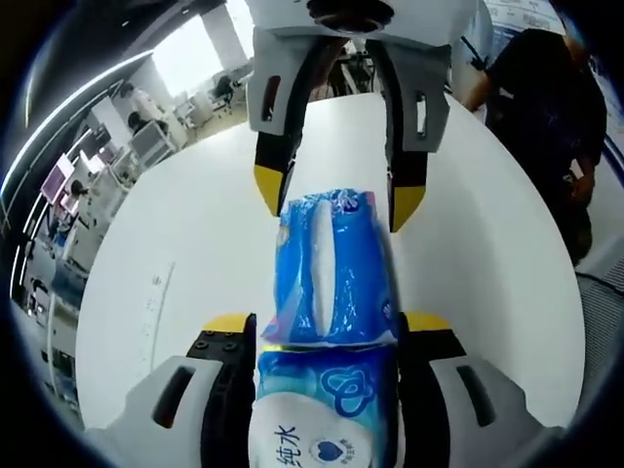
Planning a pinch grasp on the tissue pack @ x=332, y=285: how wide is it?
Looks like 0.082 meters.
